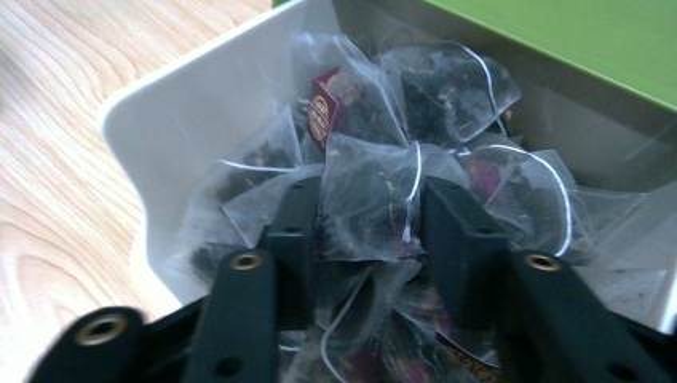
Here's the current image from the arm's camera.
1. Tell which is farther away: the point at column 457, row 281 or the point at column 131, row 197.
the point at column 131, row 197
2. Need the closer of the point at column 441, row 61 and the point at column 71, row 29 to the camera.
the point at column 441, row 61
3. Is it the point at column 270, row 265 or the point at column 136, row 133 that's farther from the camera?
the point at column 136, row 133
